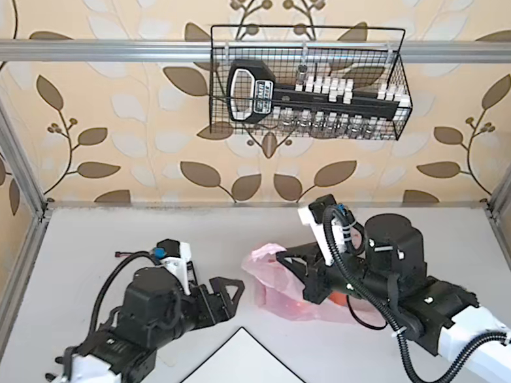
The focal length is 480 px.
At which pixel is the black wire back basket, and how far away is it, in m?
(274, 83), 0.840 m
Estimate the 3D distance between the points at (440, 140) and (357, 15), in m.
0.38
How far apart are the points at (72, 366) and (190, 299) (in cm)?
21.4
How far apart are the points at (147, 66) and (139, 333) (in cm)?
60.3
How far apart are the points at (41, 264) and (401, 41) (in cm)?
91.1
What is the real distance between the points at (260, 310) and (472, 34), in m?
0.68
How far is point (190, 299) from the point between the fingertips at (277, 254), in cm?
15.3
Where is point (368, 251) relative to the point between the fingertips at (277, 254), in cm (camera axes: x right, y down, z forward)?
10.3, -0.3, -15.4
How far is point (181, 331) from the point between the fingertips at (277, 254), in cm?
19.2
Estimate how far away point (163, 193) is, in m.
1.25
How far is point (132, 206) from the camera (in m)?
1.25
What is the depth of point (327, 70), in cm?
97.5
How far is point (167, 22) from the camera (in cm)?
91.6
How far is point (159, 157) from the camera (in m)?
1.15
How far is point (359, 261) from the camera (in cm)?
66.4
